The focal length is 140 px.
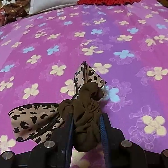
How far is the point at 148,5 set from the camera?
1.853 feet

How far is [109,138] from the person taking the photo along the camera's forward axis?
85 millimetres

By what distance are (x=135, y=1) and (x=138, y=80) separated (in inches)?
23.08

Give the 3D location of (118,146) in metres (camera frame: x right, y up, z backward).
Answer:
(0.021, -0.038, -0.078)

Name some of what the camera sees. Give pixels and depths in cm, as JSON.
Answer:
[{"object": "leopard-print bow", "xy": [87, 114], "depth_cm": 11.6}]

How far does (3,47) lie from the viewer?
1.522 feet

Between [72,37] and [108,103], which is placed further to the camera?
[72,37]

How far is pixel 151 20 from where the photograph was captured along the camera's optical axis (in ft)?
1.44

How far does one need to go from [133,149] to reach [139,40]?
334 millimetres

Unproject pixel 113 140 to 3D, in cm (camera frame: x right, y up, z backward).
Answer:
(1.9, -3.7, -8.4)

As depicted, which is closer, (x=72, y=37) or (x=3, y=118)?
(x=3, y=118)

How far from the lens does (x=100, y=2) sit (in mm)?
645

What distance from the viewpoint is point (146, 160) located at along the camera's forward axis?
60mm

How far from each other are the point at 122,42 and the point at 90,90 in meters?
0.25

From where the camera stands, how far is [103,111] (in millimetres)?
210

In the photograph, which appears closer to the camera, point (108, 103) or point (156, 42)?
point (108, 103)

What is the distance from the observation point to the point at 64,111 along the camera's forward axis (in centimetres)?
12.6

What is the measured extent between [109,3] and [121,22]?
27.3 centimetres
